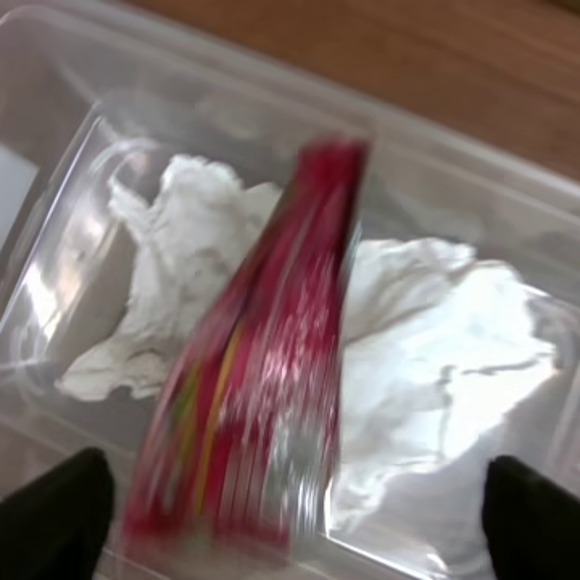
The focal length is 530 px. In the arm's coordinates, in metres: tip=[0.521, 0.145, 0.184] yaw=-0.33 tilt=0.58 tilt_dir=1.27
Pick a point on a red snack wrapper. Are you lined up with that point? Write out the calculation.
Red snack wrapper: pixel (265, 355)
Spot straight below the gripper: (303, 398)
Error right in the picture ≈ -0.012 m
Error up in the picture ≈ 0.021 m
Picture right, in the arm's axes = (cos(yaw), sin(yaw)) = (cos(-0.33), sin(-0.33)) = (0.946, -0.324)
Picture up, in the arm's axes = (-sin(yaw), cos(yaw)) = (0.324, 0.946)
Move = error right × picture right + error up × picture up = -0.012 × (0.946, -0.324) + 0.021 × (0.324, 0.946) = (-0.005, 0.024) m
New position = tip + move = (0.521, 0.145) + (-0.005, 0.024) = (0.516, 0.169) m
Distance to move = √((-0.005)² + 0.024²) = 0.025 m
Lined up (within 0.02 m)? 0.025 ≥ 0.02, so no
